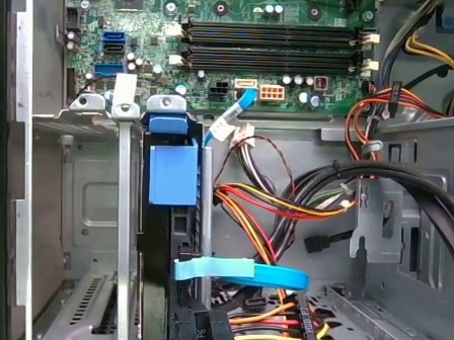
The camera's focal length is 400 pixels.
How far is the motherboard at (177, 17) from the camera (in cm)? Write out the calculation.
Real size ≈ 24.0 cm
Edges: (66, 17), (373, 19)
Apparent size = √((373 - 66)² + (19 - 17)²) = 307 px
Depth = focal length · real size / apparent size = 400 · 24.0 / 307 = 31.3 cm
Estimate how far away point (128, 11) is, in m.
0.309
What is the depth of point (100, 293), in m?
0.272
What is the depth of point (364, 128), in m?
0.318
